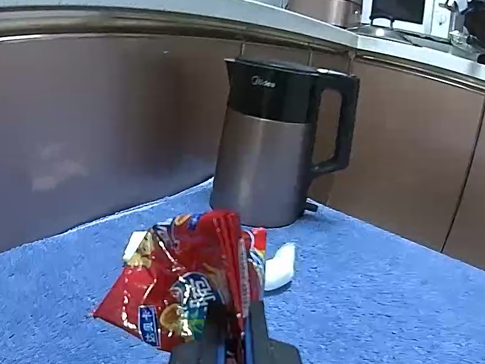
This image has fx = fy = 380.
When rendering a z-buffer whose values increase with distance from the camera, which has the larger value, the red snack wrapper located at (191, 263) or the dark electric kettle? the dark electric kettle
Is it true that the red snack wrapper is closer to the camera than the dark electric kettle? yes
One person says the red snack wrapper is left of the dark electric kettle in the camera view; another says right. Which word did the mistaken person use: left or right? right
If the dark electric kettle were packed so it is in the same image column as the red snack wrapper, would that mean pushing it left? yes
